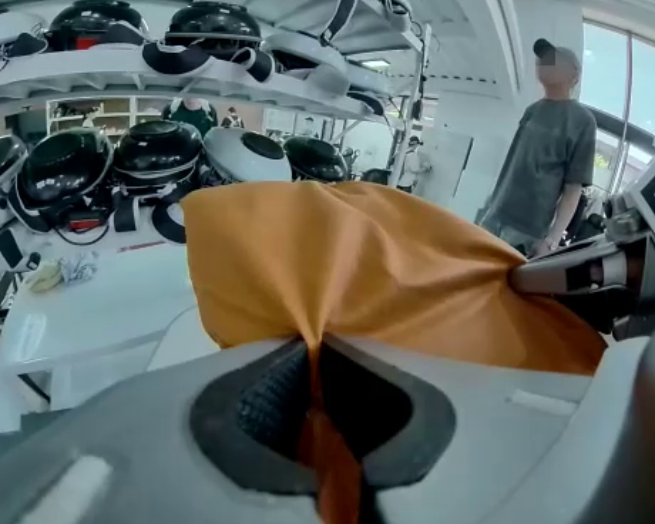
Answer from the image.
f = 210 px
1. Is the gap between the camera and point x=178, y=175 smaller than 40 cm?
no
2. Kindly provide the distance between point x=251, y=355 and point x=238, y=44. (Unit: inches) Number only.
27.2
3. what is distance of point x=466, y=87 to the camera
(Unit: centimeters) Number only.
249.6
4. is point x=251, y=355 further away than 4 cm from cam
yes
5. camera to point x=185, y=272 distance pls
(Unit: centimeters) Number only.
86.9
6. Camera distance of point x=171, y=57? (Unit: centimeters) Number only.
22.6
